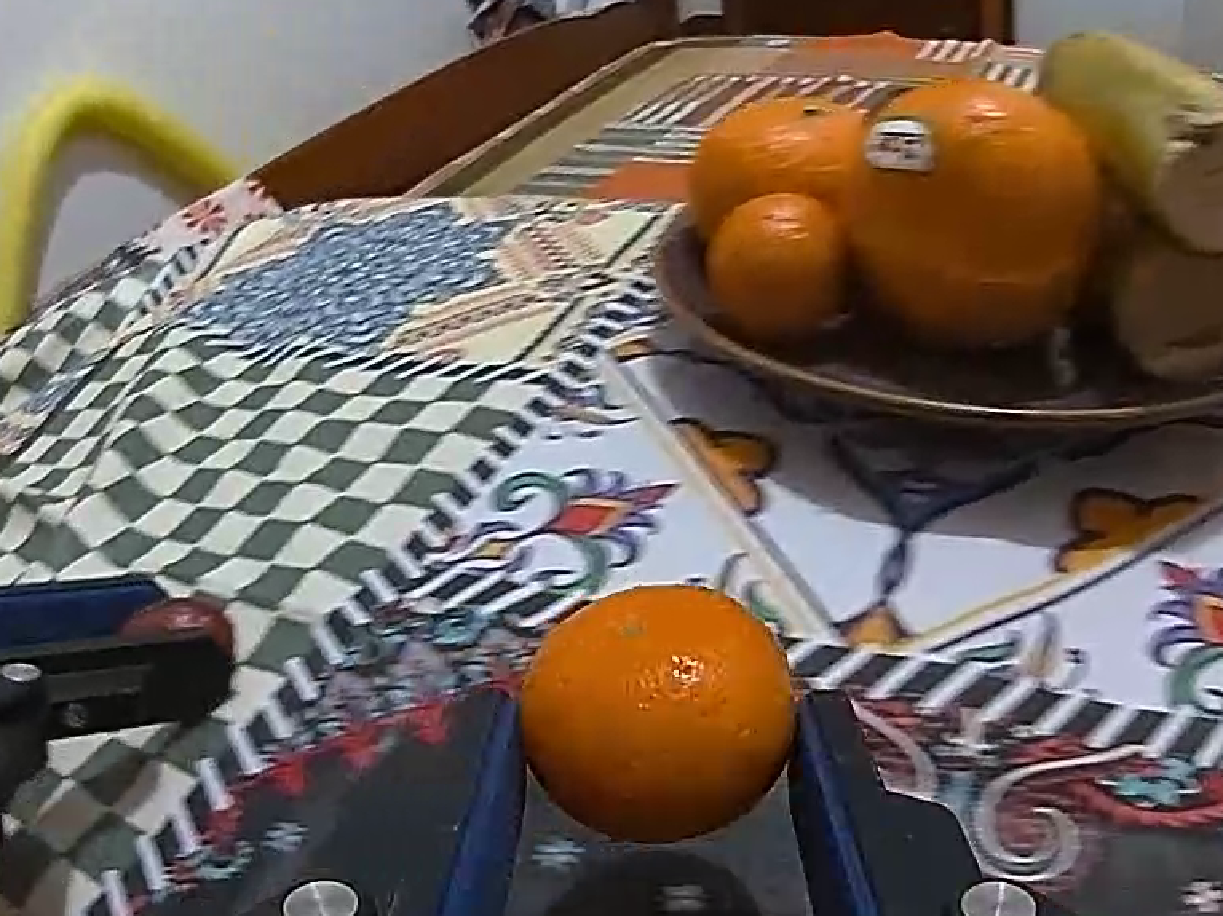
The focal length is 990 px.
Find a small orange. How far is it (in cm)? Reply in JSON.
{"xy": [658, 714], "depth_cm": 10.7}
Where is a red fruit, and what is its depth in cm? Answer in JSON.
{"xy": [195, 623], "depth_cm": 18.9}
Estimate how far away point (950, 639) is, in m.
0.177
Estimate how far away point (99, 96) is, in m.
1.175
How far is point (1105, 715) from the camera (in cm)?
15.8
